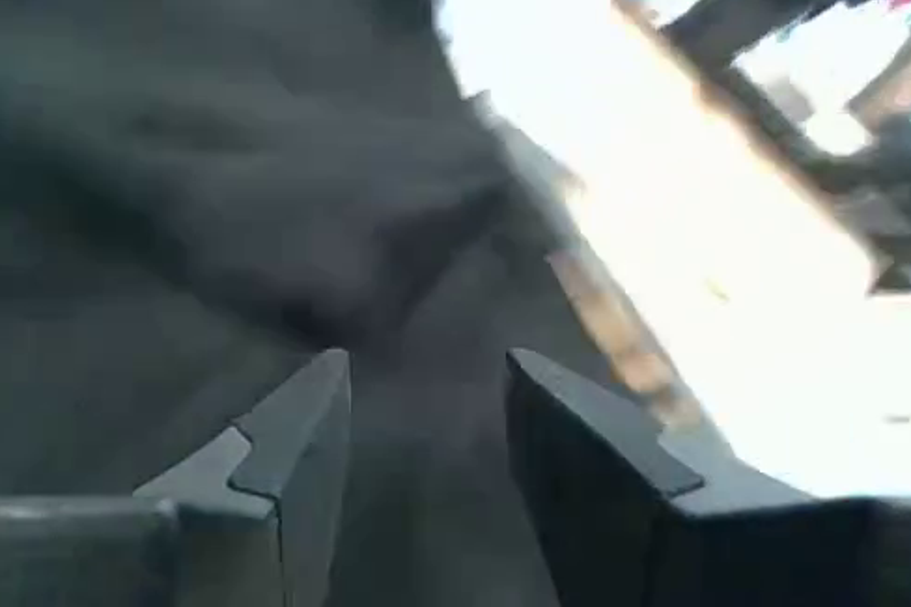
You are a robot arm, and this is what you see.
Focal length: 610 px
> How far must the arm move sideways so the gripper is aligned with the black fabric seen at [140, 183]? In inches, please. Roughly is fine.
Left: 3 inches
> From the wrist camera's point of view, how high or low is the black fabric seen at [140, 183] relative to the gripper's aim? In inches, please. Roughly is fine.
Up: 1 inch
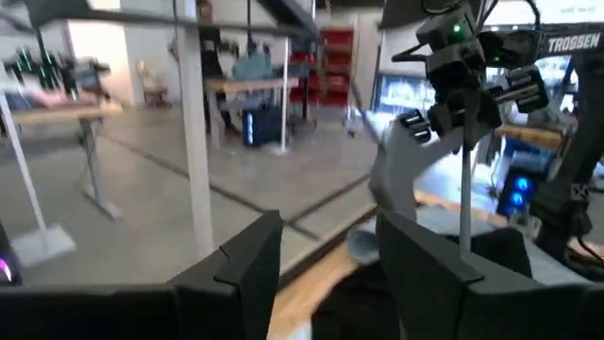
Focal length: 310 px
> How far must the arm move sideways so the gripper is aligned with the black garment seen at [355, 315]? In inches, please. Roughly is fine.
Right: 3 inches
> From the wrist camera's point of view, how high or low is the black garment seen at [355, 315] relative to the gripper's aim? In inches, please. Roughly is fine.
Down: 13 inches
